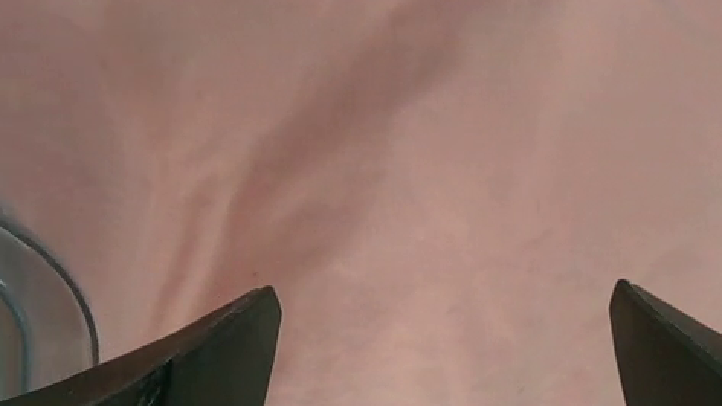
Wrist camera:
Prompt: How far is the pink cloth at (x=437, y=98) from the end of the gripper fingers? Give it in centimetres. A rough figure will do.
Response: Roughly 12cm.

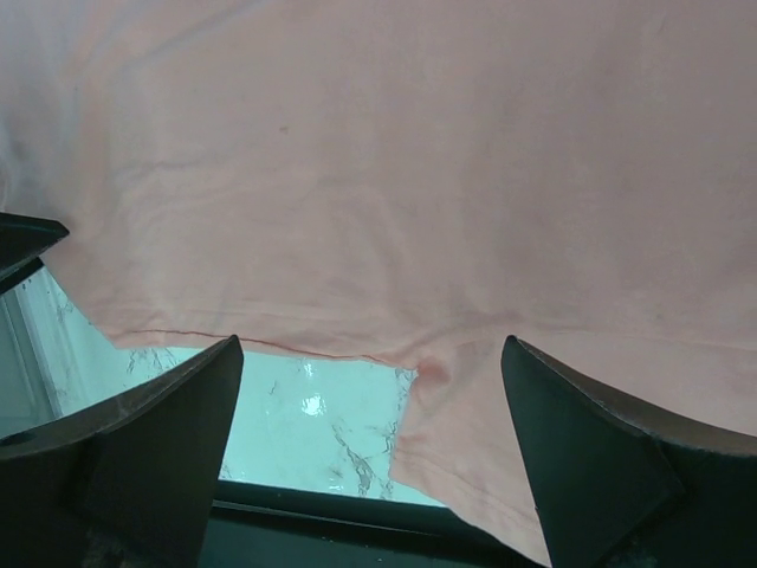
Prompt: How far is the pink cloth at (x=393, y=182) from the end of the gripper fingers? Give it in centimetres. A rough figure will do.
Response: Roughly 13cm.

